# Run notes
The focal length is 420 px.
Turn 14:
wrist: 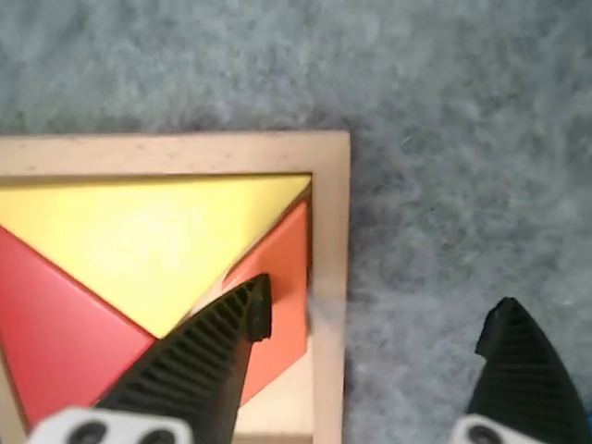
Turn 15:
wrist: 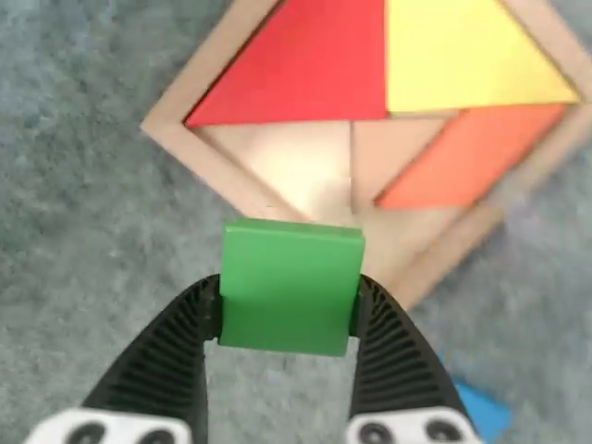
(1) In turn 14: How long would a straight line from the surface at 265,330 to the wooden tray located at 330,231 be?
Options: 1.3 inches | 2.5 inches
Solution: 1.3 inches
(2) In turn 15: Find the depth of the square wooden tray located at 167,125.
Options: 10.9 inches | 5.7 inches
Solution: 5.7 inches
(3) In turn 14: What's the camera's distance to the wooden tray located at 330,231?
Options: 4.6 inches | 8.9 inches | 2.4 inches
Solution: 4.6 inches
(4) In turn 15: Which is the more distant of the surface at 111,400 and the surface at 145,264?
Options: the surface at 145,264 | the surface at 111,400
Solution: the surface at 145,264
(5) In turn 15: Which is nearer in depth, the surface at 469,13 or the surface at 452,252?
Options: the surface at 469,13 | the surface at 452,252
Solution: the surface at 469,13
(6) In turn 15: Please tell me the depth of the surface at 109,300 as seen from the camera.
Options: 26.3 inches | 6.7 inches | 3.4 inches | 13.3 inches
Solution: 6.7 inches
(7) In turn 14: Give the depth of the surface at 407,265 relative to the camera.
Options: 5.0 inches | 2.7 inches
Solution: 5.0 inches
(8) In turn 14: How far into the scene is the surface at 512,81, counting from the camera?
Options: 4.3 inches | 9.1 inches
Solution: 4.3 inches
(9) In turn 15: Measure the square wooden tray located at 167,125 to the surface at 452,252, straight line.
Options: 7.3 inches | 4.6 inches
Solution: 4.6 inches
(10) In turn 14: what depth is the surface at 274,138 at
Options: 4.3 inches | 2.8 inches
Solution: 4.3 inches
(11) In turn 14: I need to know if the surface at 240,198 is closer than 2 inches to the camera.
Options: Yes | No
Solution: No
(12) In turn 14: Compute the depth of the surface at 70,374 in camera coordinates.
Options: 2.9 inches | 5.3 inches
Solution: 5.3 inches
